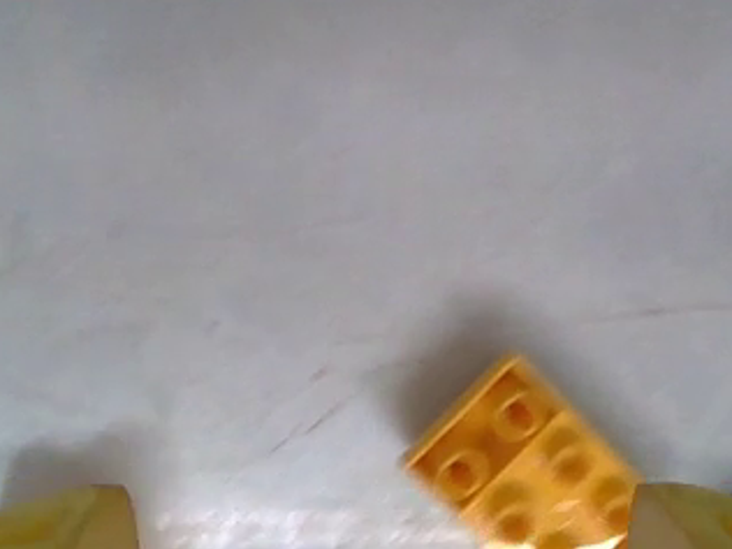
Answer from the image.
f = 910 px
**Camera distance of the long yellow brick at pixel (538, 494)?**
18.8 cm.

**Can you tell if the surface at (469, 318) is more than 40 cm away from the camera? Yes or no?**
No.

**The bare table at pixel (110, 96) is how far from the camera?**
17.5 cm.

